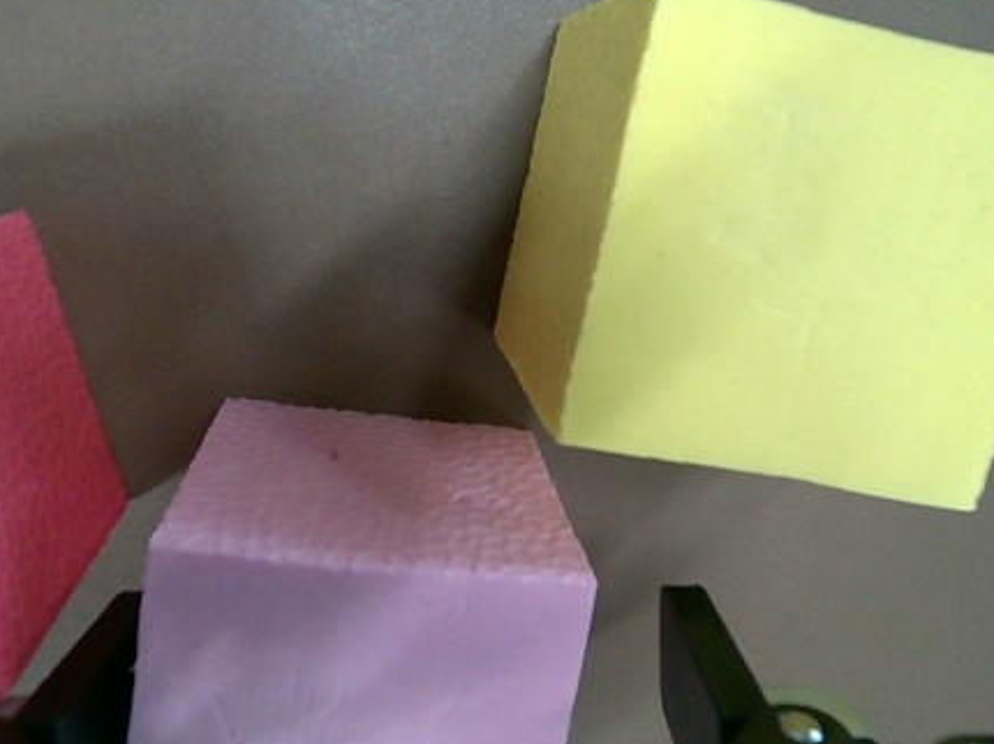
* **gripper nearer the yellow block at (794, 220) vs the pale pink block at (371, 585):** the pale pink block
